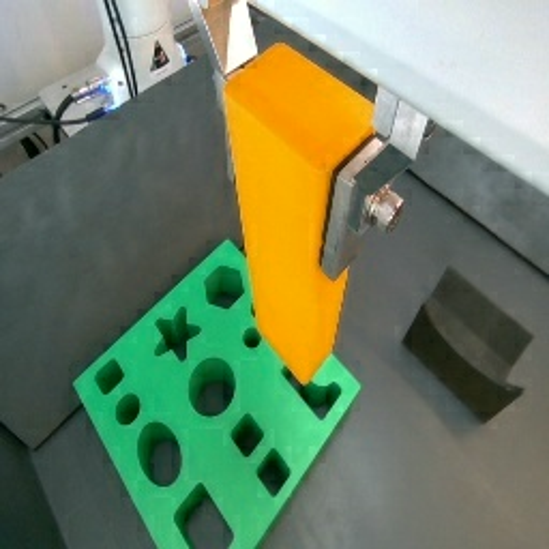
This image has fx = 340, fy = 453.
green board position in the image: x=159, y=387
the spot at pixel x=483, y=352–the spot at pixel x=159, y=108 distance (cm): 48.7
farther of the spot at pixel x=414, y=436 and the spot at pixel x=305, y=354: spot at pixel x=414, y=436
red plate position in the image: not in the image
